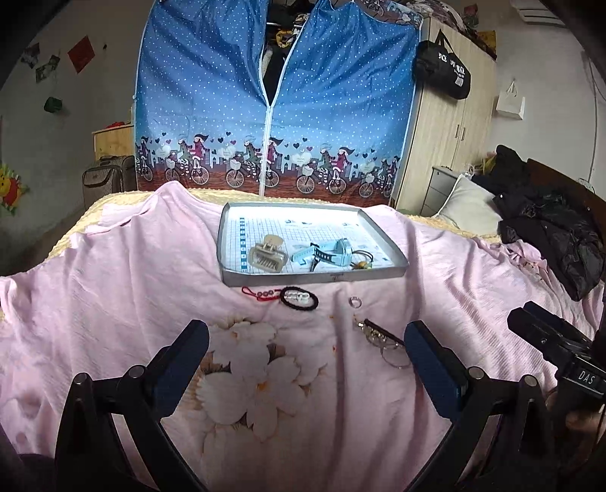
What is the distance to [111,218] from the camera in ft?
1.395

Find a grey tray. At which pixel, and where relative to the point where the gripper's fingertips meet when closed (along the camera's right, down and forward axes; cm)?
(318, 278), offset (2.3, 0.3, 24.0)

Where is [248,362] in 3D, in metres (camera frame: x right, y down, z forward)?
(-0.053, 0.103, 0.202)

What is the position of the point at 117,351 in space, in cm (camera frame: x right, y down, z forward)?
(-19.2, 9.9, 16.6)

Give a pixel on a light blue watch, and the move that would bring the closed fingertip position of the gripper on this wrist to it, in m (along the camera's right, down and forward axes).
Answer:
[326, 250], offset (0.042, -0.044, 0.317)

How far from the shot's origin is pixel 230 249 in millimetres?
414

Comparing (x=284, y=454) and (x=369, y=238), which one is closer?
(x=284, y=454)

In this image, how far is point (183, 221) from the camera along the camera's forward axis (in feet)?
1.409

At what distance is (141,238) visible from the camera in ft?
1.113

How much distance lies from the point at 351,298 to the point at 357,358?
137 mm

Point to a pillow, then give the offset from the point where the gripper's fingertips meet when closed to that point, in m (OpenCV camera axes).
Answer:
[466, 206], offset (0.729, -0.252, 0.716)

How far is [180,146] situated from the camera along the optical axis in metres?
0.965

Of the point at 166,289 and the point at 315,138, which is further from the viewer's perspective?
the point at 315,138

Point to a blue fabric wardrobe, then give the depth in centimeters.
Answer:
[273,98], 93.0 centimeters

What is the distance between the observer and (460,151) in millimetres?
1189

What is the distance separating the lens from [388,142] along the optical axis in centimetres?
110.4

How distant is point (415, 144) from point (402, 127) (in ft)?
0.526

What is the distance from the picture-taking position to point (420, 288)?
1.240 feet

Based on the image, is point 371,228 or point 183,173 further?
point 183,173

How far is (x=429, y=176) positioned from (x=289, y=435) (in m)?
1.546

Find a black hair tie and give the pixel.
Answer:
(299, 298)

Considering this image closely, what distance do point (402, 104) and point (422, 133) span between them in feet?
0.831

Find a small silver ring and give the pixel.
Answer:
[355,302]
